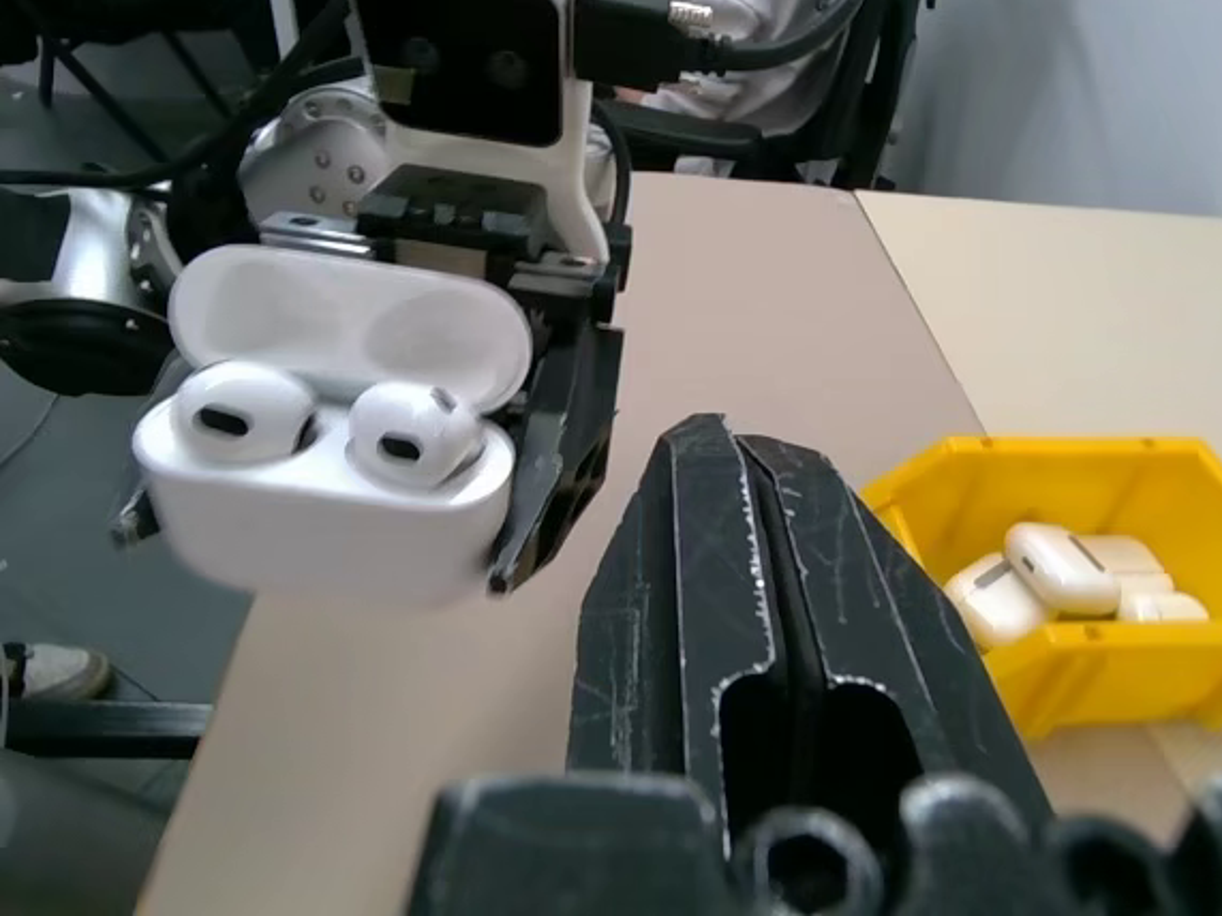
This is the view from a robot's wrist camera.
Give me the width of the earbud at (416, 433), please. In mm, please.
19 mm
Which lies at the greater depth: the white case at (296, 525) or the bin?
the bin
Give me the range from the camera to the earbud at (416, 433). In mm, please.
116 mm
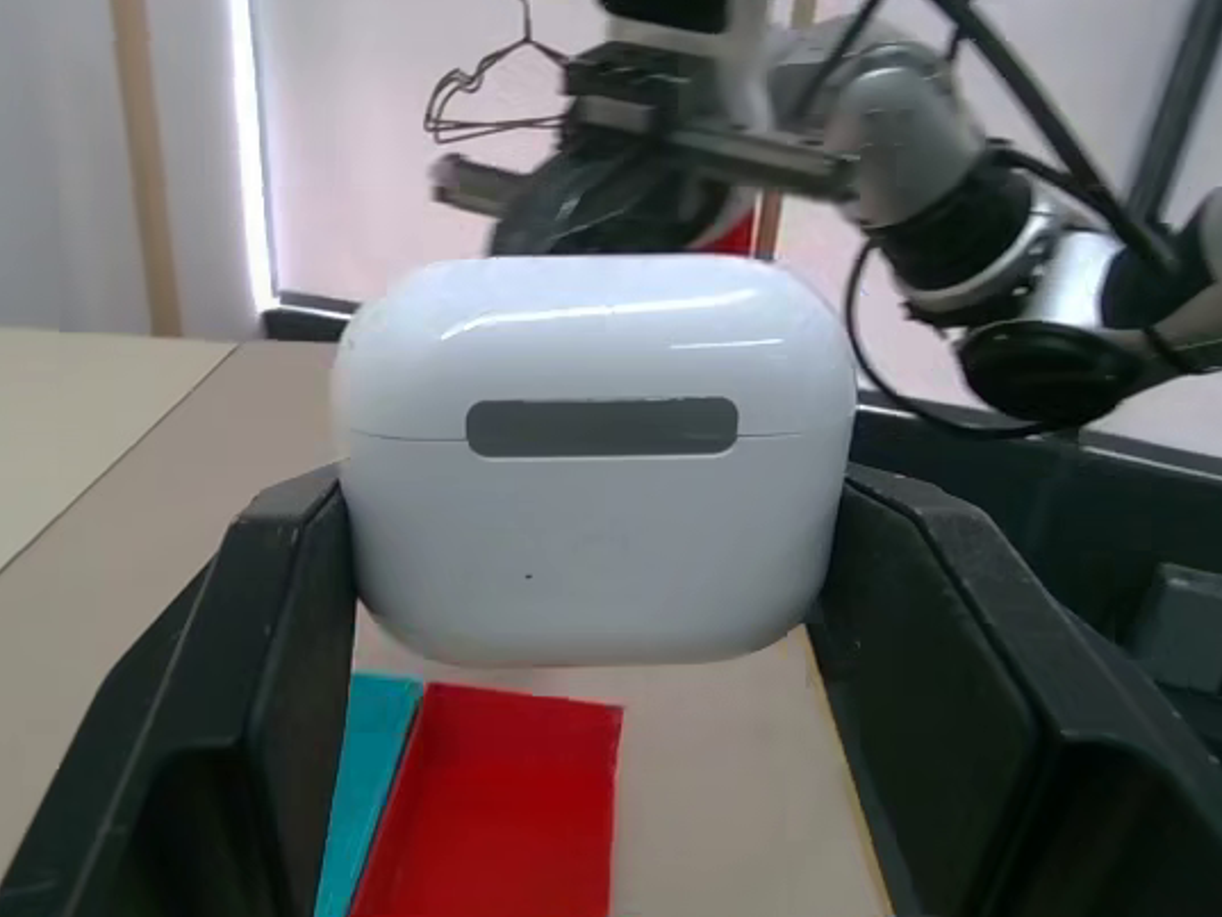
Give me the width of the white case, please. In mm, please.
48 mm
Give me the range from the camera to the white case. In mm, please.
85 mm
